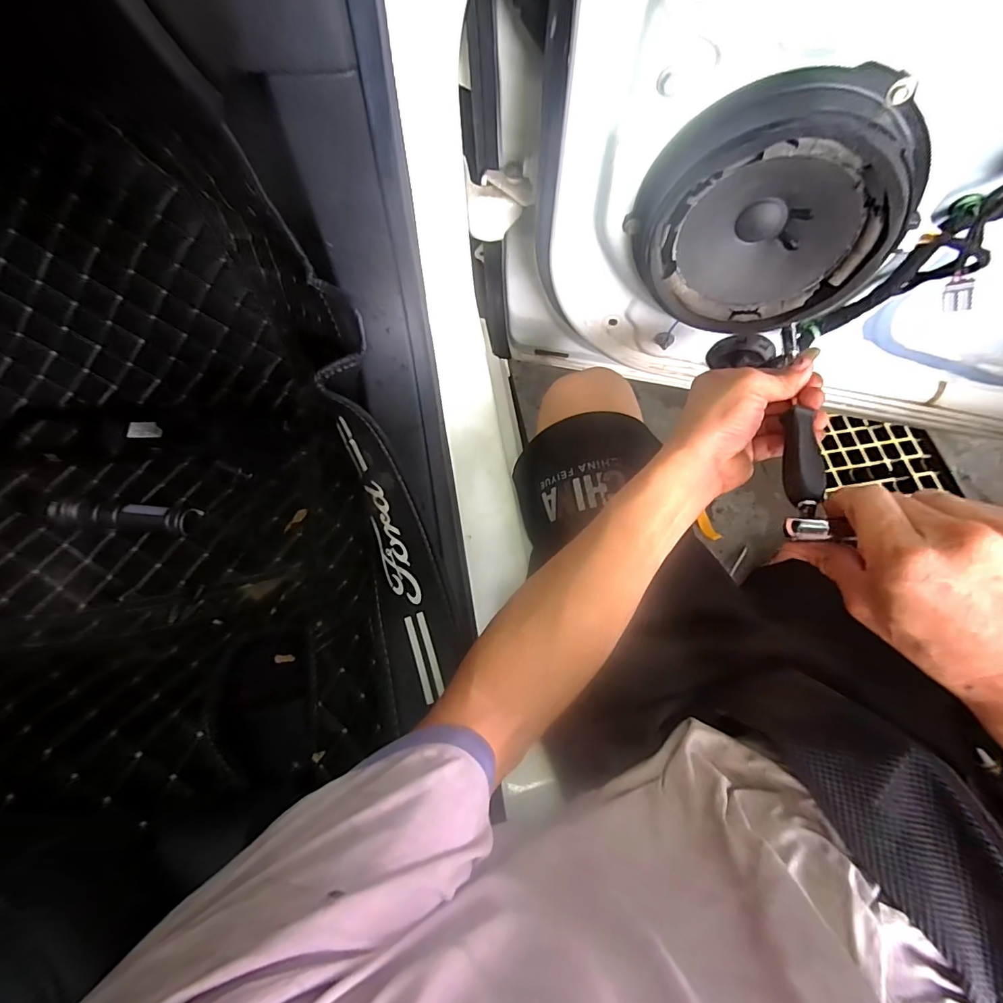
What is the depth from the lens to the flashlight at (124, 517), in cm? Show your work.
Edges: (45, 510), (197, 523)
Real span parallel to the image plane ≈ 16.6 cm
Span in pixels = sqrt((197 - 45)^2 + (523 - 510)^2) = 153 px
Focal length ≈ 460 px
Distance = focal length * real span / span in pixels = 460 * 16.6 / 153 = 49.9 cm
